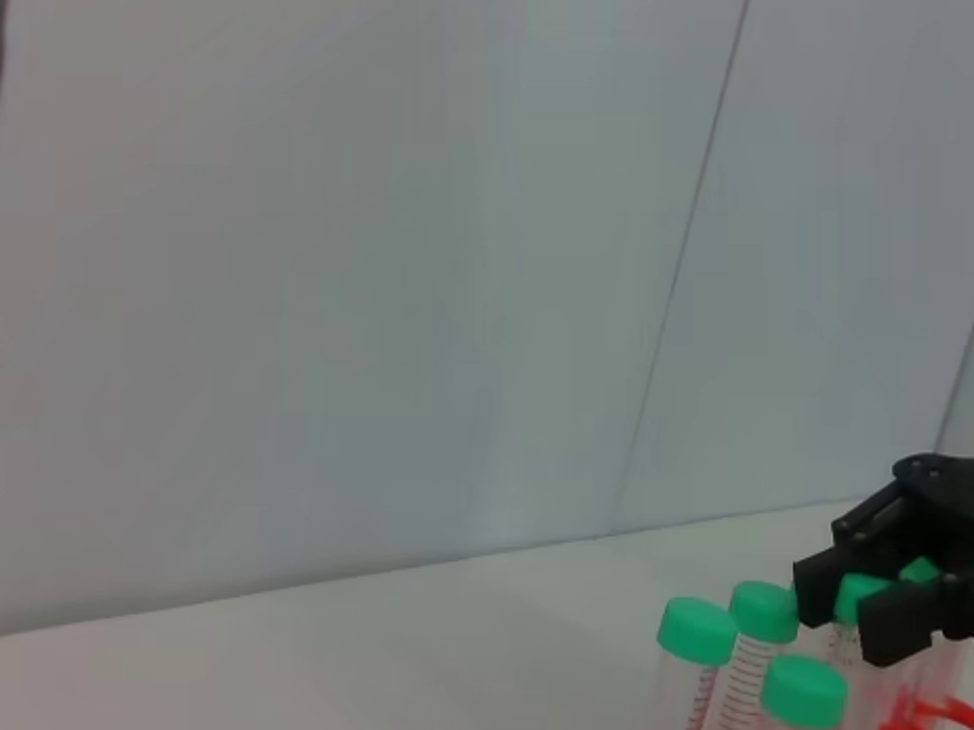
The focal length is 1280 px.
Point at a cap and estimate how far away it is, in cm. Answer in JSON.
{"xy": [804, 693], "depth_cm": 32.1}
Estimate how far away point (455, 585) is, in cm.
63.3
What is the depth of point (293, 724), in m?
0.476
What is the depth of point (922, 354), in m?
0.944
